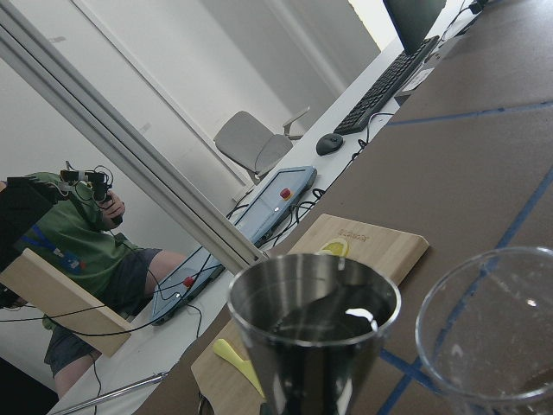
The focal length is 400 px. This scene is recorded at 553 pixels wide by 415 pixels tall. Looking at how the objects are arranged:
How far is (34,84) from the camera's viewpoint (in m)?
0.551

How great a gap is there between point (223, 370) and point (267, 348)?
0.444 metres

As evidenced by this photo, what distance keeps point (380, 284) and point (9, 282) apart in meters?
1.218

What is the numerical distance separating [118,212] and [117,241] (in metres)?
0.297

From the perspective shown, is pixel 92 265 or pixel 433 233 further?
pixel 92 265

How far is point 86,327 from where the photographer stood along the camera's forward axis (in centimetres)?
118.8

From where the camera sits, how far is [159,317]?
110.6cm

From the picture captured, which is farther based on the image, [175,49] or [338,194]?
[175,49]

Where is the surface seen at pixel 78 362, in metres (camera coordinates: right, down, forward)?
(-0.676, 0.520, 1.363)

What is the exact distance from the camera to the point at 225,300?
979 millimetres

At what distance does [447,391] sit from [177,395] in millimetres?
576

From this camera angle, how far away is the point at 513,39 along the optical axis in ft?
2.333

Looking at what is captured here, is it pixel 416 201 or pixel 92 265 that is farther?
pixel 92 265

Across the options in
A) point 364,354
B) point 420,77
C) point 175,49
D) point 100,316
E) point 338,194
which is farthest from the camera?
point 175,49

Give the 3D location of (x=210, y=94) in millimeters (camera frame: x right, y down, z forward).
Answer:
(-432, -747, 2608)

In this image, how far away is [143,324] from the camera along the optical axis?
1225 millimetres

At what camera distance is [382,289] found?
0.588 ft

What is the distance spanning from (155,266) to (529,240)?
4.237 ft

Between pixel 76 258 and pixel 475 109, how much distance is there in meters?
1.392

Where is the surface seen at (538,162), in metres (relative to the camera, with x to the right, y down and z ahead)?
(0.300, -0.055, 0.458)

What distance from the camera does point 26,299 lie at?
1.122m

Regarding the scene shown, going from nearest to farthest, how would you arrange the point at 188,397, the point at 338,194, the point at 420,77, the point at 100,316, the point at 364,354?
the point at 364,354 < the point at 188,397 < the point at 338,194 < the point at 420,77 < the point at 100,316

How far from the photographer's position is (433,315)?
16.5 centimetres
